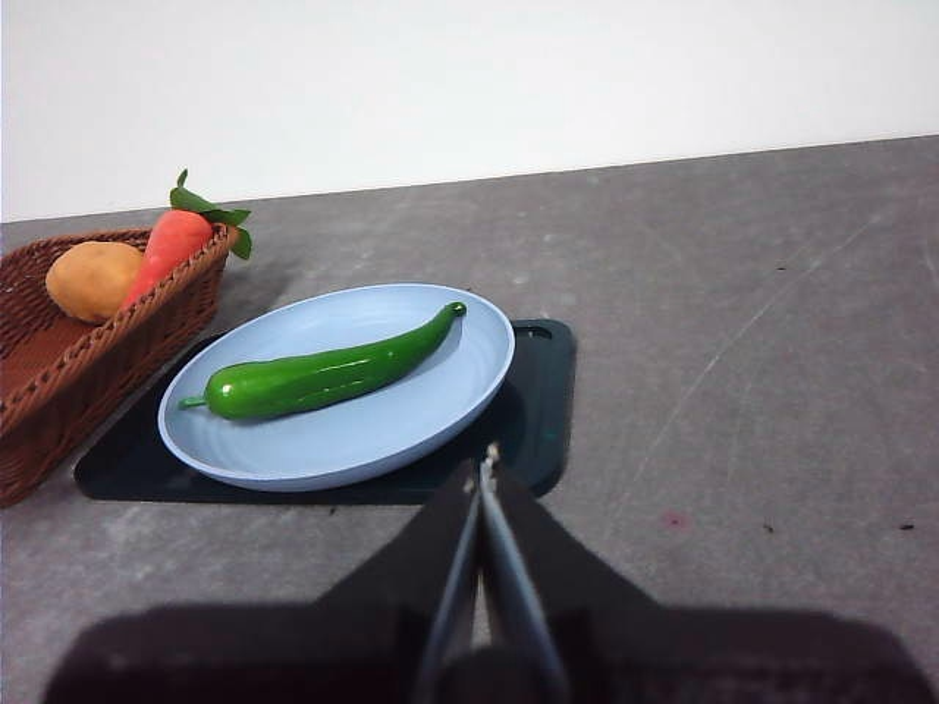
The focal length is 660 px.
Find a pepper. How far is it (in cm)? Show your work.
Pixel: (324, 373)
Opposite edges: (208, 406), (443, 339)
Span in the image = sqrt((443 - 208)^2 + (406 - 339)^2) = 244 px
Physical span: about 13.8 cm
Depth = focal length * physical span / span in the image = 660 * 13.8 / 244 = 37.3 cm
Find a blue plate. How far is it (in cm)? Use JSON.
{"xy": [442, 404], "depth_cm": 37.0}
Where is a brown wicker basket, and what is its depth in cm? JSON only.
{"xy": [59, 367], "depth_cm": 35.2}
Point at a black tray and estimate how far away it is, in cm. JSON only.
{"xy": [545, 404], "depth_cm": 35.8}
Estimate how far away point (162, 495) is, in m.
0.342
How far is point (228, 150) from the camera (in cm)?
77.7
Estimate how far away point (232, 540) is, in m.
0.311
